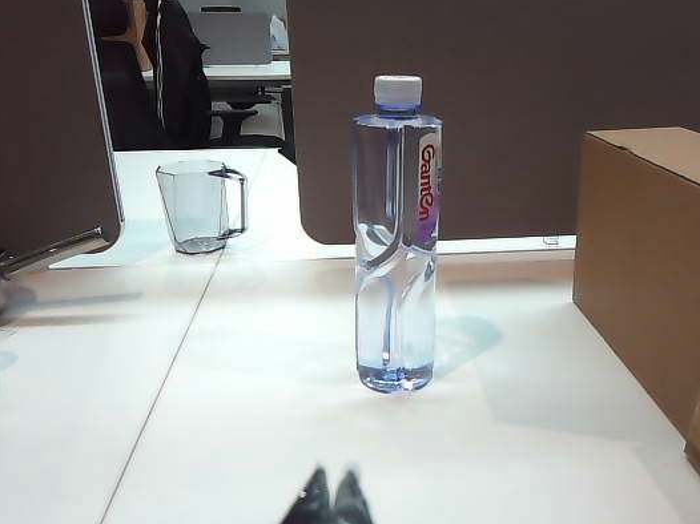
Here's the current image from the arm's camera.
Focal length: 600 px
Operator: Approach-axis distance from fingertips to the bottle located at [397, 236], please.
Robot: 311 millimeters ahead.
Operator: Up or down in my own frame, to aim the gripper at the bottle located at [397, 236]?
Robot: The gripper should go down.
